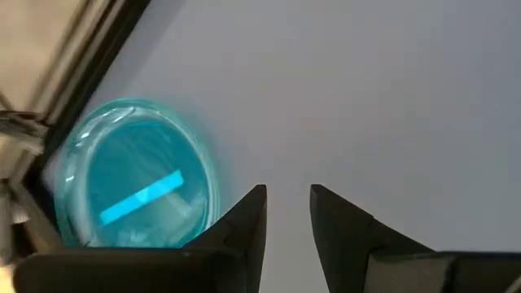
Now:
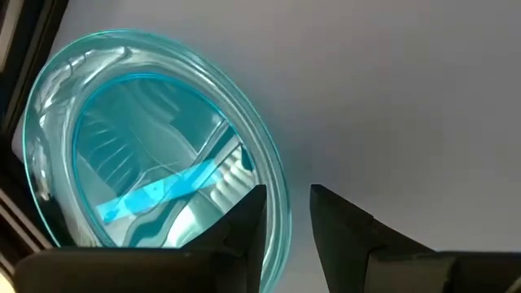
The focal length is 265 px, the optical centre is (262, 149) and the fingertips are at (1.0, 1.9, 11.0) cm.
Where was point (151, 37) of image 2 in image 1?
[149, 102]
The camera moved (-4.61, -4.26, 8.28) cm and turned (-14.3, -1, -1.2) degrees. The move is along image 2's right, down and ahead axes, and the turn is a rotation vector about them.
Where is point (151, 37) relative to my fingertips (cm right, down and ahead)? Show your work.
Match in image 1: (149, 102)
Lens distortion: small
Without the rotation = (149, 102) rotated by (14.3, 1, 1.2) degrees = (147, 27)
Disparity in y = 27 - 37 = -10 px
Pixels from centre = 27 - 149 = -122 px
Depth = (focal length · move down - pixels from centre · move ahead) / disparity = (265 · (-4.26) - (-122) · 8.28) / (-10) = (-1128.9 - (-1010.16)) / (-10) = -118.74 / (-10) = 11.9 cm
Right of the camera = (x - centre x) · depth / focal length = (151 - 262) · 11.9 / 265 = -5.0 cm
Down from the camera = (y - centre y) · depth / focal length = (37 - 149) · 11.9 / 265 = -5.0 cm
From the fingertips = (right, down, depth) - fingertips = (-5.0, -5.0, 11.9) - (1.0, 1.9, 11.0) = (-6.0, -6.9, 0.9) cm
Is that point where the fingertips would close? no
